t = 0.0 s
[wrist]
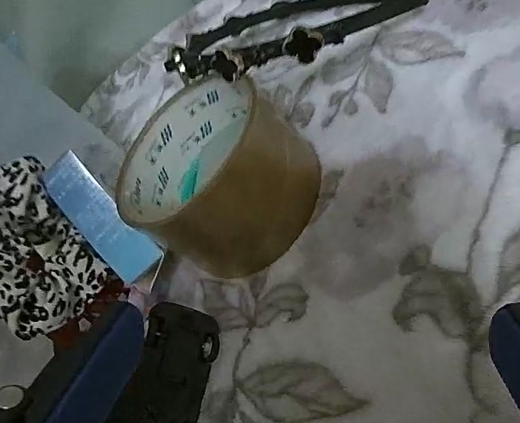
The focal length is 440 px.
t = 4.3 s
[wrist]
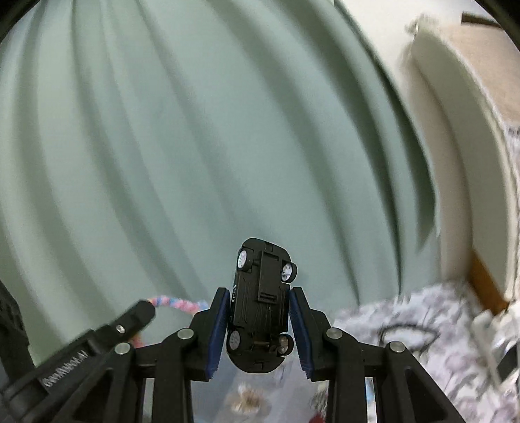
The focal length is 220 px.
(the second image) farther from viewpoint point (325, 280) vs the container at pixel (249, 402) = point (325, 280)
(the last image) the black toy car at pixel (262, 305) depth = 10.4 centimetres
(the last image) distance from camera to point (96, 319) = 33.3 centimetres
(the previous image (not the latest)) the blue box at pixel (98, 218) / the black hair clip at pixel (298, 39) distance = 12.7 centimetres
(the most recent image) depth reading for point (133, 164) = 46.6 centimetres
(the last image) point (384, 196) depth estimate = 37.8 centimetres
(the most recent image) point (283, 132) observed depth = 42.9 centimetres
